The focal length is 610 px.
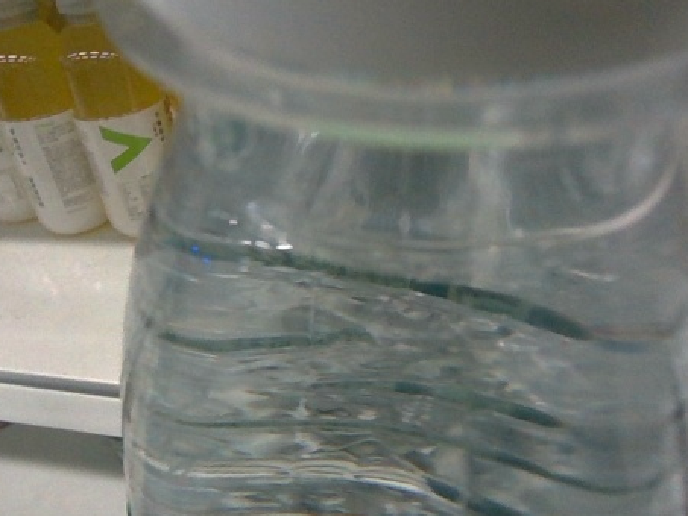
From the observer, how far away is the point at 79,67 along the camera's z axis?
15.32 inches

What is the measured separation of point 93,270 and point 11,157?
0.400 feet

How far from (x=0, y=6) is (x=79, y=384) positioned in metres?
0.262

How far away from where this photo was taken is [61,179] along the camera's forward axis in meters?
0.441

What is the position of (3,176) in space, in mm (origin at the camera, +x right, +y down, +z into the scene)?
(-272, -65, 469)

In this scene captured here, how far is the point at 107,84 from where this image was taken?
0.392 metres

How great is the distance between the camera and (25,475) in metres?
0.642

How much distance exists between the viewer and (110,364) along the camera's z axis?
1.155 ft

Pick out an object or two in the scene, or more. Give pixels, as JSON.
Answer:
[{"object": "clear ribbed water bottle", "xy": [415, 360]}]

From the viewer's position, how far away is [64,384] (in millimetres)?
347

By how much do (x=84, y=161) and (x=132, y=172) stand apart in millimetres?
52

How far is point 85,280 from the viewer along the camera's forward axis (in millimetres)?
428

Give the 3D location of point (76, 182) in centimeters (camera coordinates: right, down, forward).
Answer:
(-20.1, -5.7, 44.6)

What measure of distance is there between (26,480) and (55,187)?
0.381 metres

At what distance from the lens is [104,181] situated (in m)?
0.428
